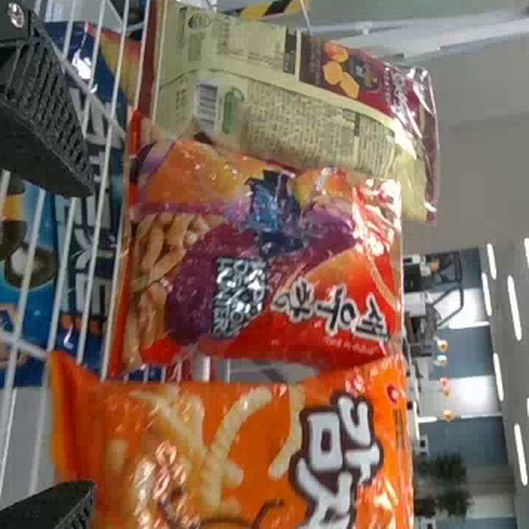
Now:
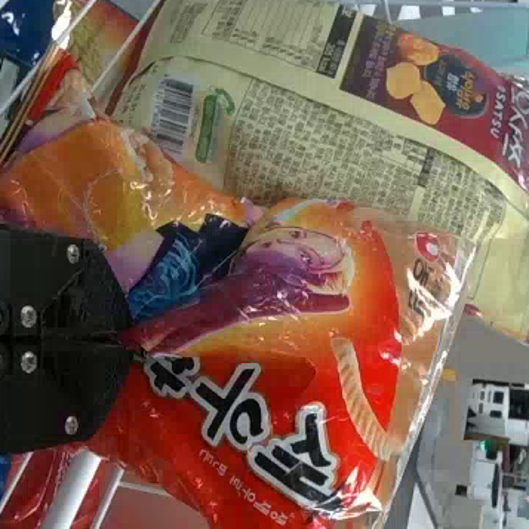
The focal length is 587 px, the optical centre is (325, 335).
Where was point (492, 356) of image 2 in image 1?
hidden
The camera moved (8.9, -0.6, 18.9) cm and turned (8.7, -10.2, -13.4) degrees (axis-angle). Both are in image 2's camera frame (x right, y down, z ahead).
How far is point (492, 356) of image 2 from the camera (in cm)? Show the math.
Same point in image 1: hidden, so can't triangulate
Depth: about 202.8 cm
